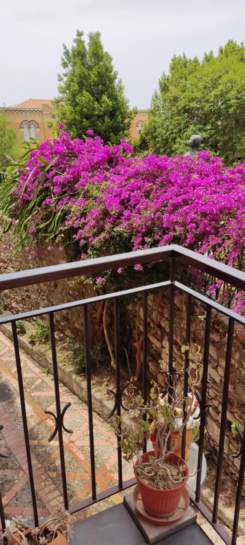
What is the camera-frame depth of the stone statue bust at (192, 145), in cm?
530.1
